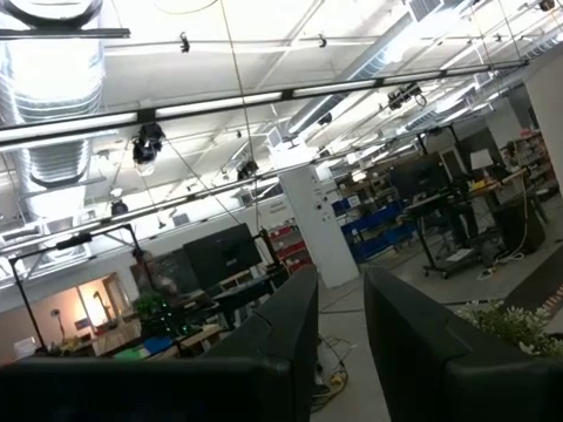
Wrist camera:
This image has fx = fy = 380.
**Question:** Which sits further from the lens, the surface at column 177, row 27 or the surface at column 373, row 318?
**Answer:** The surface at column 177, row 27, by depth.

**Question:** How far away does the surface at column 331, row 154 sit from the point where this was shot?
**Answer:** About 4.99 metres.

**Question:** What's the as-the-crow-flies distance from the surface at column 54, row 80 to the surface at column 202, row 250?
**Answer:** 1.50 metres or so.

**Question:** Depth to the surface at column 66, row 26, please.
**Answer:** Maybe 1.82 metres.

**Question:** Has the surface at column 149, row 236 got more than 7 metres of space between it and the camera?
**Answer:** no

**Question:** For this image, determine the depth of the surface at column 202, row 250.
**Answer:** Roughly 3.06 metres from the viewpoint.

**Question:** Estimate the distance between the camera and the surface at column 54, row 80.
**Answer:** The depth is 2.18 metres.

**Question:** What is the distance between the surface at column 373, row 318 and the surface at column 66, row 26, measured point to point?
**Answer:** The distance is about 2.19 metres.

